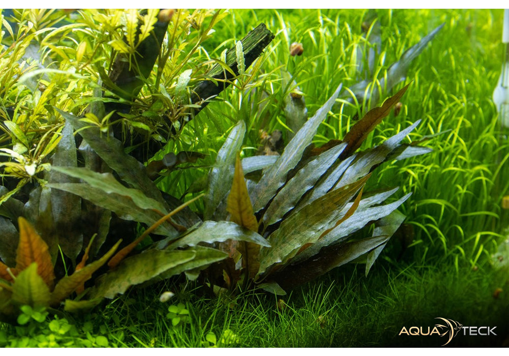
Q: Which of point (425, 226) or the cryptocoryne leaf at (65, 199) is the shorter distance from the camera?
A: The cryptocoryne leaf at (65, 199) is closer.
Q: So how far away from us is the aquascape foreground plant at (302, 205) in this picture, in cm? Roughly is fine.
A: Maybe 51 cm.
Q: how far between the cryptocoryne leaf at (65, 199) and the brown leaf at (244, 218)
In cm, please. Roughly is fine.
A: The distance is about 12 cm.
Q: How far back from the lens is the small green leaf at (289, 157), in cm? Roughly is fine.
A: Around 51 cm.
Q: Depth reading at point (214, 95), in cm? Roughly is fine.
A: Depth: 51 cm.
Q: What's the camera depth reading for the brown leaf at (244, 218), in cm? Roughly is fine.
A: About 45 cm from the camera.
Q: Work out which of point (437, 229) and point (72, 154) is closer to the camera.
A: Point (72, 154) is nearer the lens.
